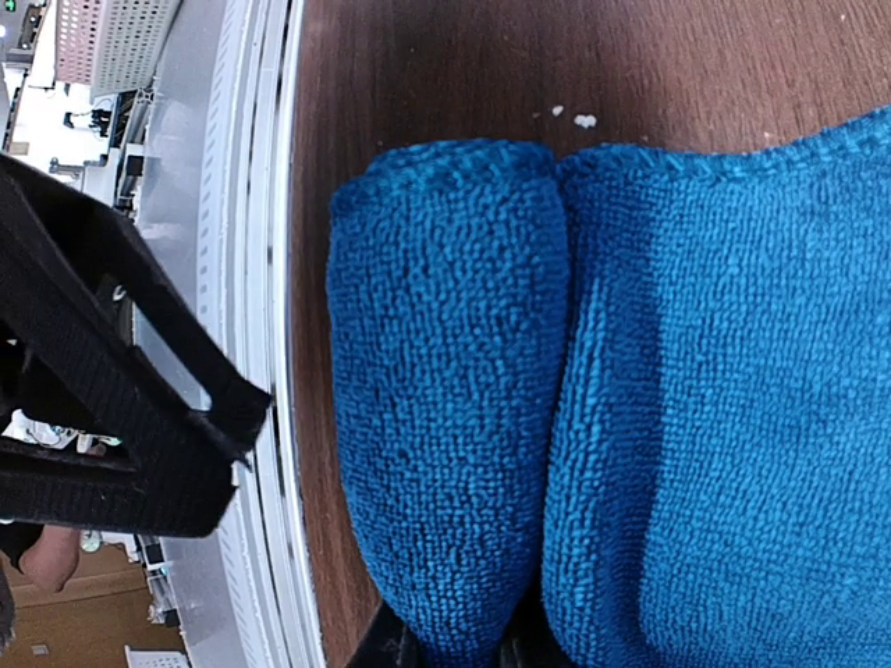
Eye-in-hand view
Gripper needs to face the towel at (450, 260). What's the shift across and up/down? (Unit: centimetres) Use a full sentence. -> To line the gripper up with the towel at (450, 260), it should move 0.2 cm left and 7.2 cm up.
